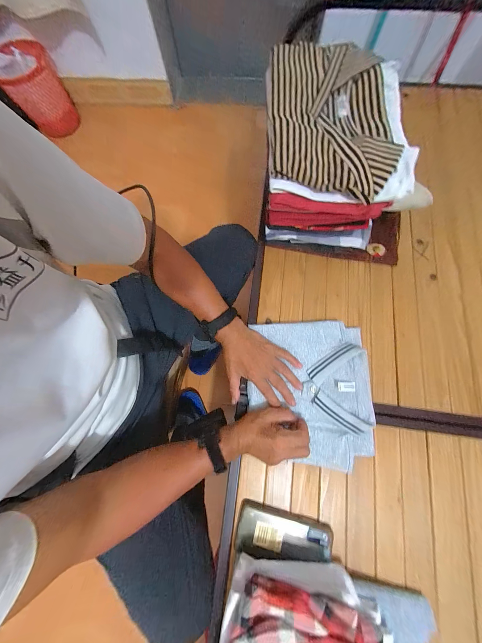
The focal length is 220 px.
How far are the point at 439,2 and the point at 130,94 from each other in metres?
1.363

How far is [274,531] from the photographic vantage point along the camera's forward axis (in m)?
0.383

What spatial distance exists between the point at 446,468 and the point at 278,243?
0.618m

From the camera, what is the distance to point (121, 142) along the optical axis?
1459mm

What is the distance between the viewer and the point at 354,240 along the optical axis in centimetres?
46.0

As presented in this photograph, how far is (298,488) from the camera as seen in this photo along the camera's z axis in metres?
0.419

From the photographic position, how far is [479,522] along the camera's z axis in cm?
43.5

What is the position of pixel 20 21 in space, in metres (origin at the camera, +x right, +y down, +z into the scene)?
(-0.884, -1.205, 0.870)

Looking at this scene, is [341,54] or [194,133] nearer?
[341,54]

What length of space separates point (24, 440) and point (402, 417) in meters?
0.570

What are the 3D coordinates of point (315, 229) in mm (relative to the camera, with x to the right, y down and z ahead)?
(158, -196, 460)

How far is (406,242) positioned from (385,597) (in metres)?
0.671

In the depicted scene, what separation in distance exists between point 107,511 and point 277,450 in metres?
0.241

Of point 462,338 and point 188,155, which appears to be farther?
point 188,155

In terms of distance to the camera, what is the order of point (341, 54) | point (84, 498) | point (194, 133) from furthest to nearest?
point (194, 133), point (341, 54), point (84, 498)

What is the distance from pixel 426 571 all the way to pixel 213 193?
5.988 feet

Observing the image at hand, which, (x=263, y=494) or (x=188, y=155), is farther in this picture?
(x=188, y=155)

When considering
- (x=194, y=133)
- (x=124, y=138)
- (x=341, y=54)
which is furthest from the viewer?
(x=124, y=138)

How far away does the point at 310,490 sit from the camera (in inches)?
16.42

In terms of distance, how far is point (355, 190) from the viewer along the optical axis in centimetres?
34.4

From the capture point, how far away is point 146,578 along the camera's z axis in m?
0.353

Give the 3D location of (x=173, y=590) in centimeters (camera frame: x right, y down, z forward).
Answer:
(-10.9, 43.4, 34.9)

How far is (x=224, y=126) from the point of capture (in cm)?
120.5
